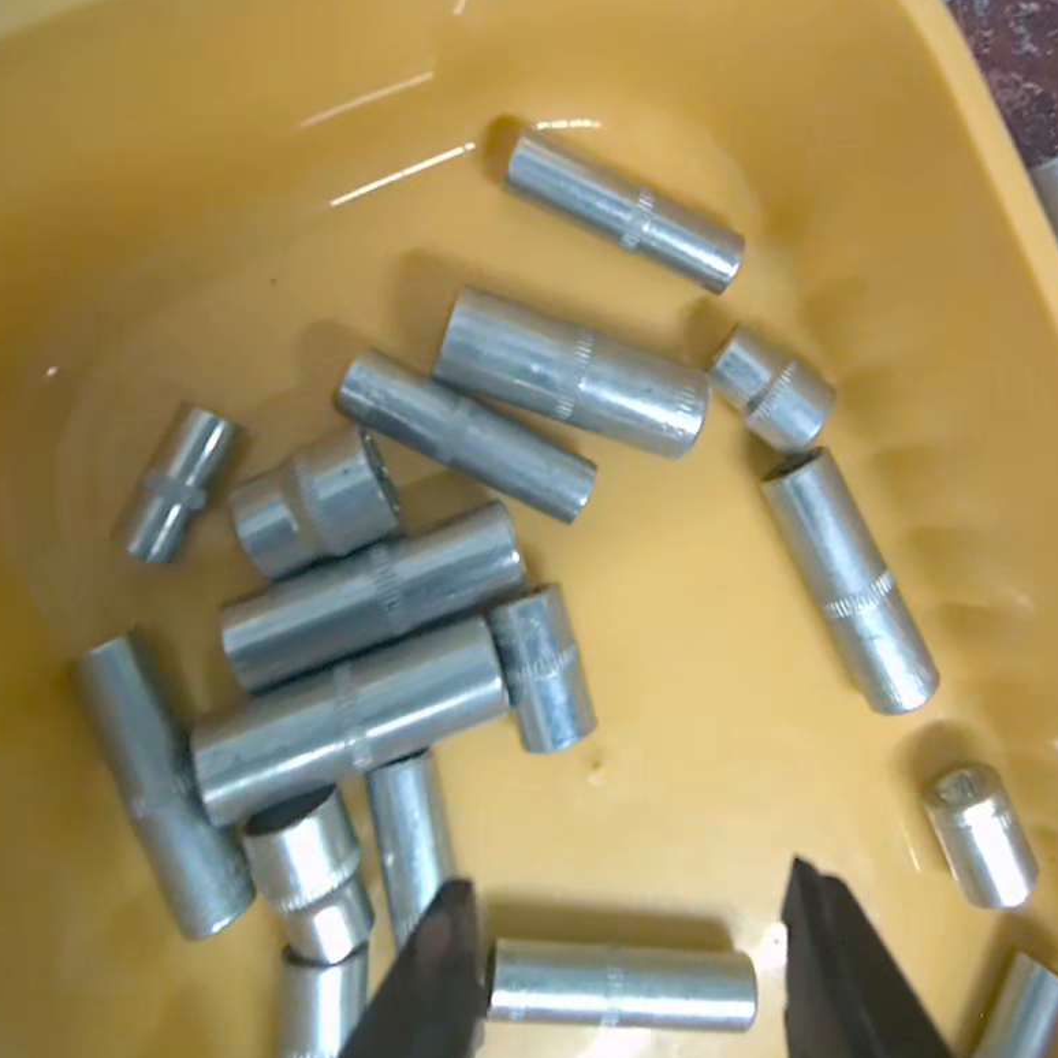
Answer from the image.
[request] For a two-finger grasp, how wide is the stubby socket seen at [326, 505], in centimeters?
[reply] around 1.6 centimeters
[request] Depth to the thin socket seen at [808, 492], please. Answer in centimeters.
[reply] around 17.2 centimeters
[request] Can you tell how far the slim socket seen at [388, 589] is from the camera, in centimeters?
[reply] around 14.9 centimeters
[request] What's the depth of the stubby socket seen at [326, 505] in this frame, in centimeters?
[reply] around 14.4 centimeters
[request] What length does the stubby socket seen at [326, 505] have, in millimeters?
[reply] around 25 millimeters
